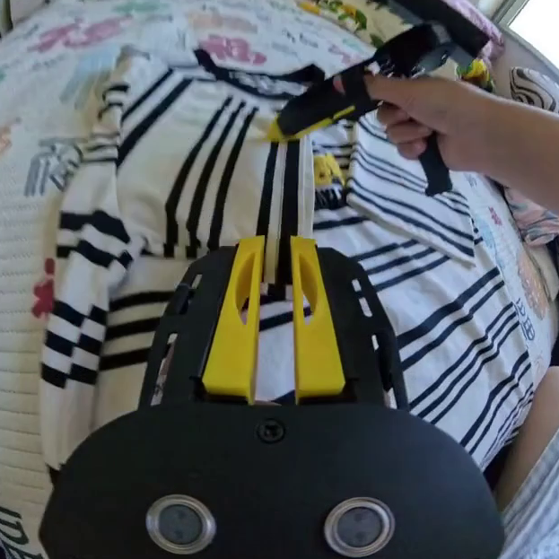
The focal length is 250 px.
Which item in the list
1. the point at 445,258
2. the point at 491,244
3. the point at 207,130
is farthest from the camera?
the point at 491,244

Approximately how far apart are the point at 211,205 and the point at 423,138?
17.7 centimetres

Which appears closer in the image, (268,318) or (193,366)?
(193,366)

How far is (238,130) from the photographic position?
0.749 feet

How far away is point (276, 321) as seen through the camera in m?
0.197

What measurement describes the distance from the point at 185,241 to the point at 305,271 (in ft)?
0.363

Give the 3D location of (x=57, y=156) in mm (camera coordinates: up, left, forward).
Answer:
(107, 216, 165)

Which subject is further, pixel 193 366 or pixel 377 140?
pixel 377 140

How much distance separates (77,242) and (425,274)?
0.341 metres

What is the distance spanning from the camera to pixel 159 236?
0.558 ft

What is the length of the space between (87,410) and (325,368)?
0.140 metres

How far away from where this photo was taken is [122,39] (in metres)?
0.244

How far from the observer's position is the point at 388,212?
11.22 inches

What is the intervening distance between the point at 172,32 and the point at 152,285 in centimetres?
50.5

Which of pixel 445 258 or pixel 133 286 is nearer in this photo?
pixel 133 286

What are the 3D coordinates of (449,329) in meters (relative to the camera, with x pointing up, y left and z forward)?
(-0.067, -0.200, 0.262)

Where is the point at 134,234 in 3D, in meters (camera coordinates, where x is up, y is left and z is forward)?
(0.028, 0.101, 0.156)

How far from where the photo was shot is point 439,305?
269mm

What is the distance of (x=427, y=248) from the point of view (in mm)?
298

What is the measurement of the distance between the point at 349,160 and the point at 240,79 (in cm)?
19.8

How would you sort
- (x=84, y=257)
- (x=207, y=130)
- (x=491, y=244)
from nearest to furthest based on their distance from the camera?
(x=84, y=257) → (x=207, y=130) → (x=491, y=244)

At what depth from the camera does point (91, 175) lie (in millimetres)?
151

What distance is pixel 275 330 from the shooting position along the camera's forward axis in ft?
0.642
